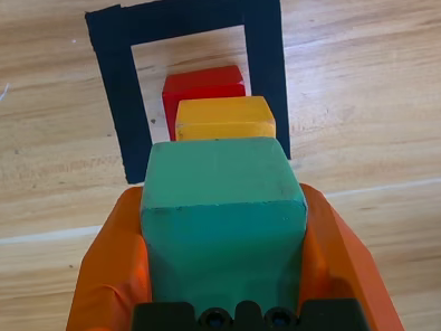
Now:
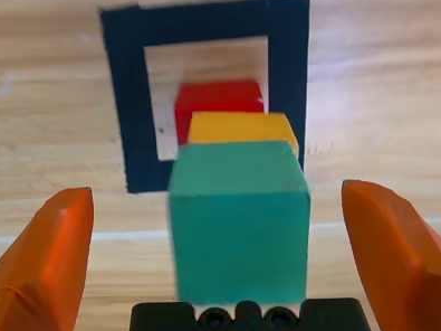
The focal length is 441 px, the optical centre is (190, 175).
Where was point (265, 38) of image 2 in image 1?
[241, 26]
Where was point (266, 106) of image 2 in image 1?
[248, 89]
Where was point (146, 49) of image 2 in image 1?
[133, 48]
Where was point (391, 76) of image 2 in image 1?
[361, 50]
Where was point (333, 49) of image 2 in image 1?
[305, 30]
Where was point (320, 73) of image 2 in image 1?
[296, 53]
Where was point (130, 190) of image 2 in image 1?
[129, 181]
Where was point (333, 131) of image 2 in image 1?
[313, 106]
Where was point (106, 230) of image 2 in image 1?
hidden
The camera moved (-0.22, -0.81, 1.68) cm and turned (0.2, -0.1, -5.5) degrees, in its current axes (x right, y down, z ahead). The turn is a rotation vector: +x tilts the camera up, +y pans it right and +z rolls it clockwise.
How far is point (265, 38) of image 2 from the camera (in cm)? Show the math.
Same point in image 1: (241, 26)
Lens distortion: small
Corrected for the turn = (241, 26) rotated by (-0.2, 0.1, 5.5) degrees = (256, 33)
Parallax in x = 256 - 265 = -9 px, too small to triangulate
Estimated depth ≈ 21.8 cm
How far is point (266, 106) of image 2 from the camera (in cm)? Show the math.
Same point in image 1: (248, 89)
Lens distortion: small
Corrected for the turn = (248, 89) rotated by (-0.2, 0.1, 5.5) degrees = (257, 97)
Parallax in x = 257 - 266 = -9 px, too small to triangulate
Estimated depth ≈ 23.3 cm
